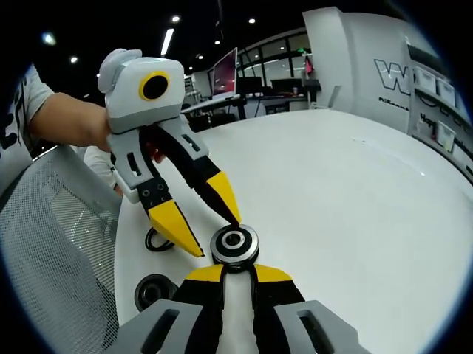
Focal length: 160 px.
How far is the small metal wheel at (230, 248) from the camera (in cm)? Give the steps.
Physical size ≈ 3.9 cm
Endpoints: (211, 251), (258, 246)
Size in the image = √((258 − 211)² + (251 − 246)²) = 47 px
Distance from the camera = focal length × physical size ÷ size in the image = 160 × 3.9 ÷ 47 = 13.3 cm
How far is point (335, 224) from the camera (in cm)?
14.3
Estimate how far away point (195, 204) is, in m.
0.20
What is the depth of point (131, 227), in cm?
17.8
